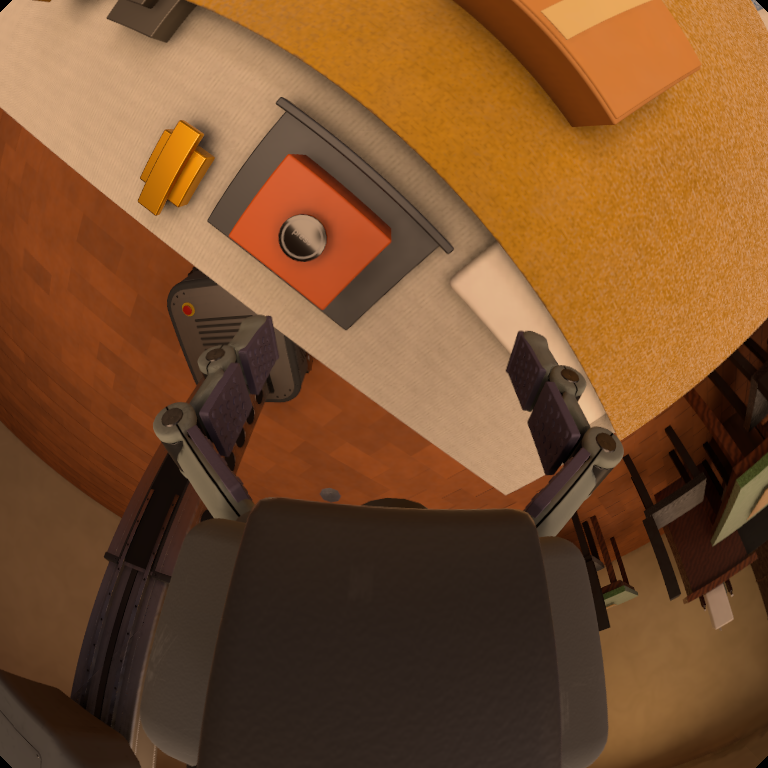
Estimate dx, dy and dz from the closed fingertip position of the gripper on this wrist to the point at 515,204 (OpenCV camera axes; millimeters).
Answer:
(100, -124, 75)

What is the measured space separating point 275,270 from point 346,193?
0.081m

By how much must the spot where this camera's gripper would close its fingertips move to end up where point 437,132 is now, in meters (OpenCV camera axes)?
(0.035, -0.165, 0.044)

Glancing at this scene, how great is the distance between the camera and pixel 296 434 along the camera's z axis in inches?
60.39

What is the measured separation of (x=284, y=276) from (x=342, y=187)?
0.278ft

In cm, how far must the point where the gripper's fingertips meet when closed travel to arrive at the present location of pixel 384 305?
18.0

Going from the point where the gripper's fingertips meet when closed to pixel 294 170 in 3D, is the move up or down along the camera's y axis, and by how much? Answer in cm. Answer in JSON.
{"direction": "up", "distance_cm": 12.8}

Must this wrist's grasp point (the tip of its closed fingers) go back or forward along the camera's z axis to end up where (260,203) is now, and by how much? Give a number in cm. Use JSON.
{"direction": "forward", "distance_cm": 5.7}

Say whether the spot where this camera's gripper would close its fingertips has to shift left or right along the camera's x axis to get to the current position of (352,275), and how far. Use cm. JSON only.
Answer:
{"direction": "left", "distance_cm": 2.8}

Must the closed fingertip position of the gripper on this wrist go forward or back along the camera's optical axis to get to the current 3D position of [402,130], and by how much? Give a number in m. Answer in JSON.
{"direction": "forward", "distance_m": 0.045}

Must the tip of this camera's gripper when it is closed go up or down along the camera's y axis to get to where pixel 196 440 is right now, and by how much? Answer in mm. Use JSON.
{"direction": "down", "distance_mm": 35}

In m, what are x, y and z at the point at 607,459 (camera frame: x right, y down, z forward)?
(0.065, 0.022, 0.077)

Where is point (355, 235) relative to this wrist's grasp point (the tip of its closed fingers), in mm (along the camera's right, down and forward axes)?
(-25, -88, 75)

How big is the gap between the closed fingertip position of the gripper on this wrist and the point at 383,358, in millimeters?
210

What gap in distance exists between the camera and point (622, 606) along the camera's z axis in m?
2.670

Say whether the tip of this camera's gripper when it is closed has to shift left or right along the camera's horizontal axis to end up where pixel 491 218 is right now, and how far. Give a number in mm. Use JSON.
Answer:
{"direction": "right", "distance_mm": 81}

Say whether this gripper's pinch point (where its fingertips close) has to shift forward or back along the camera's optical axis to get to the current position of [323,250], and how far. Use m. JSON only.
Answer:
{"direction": "forward", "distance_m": 0.074}

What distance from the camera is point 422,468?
1.679 m

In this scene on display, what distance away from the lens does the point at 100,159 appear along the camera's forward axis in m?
0.186

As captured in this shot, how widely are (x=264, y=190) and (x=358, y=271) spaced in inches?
3.72
